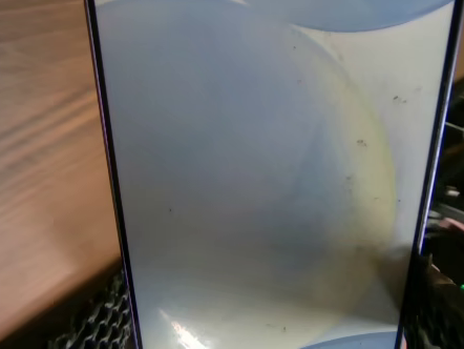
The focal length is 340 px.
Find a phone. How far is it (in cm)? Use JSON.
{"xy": [274, 70], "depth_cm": 7.4}
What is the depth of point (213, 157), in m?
0.081
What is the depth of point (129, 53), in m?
0.072
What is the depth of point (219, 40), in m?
0.072
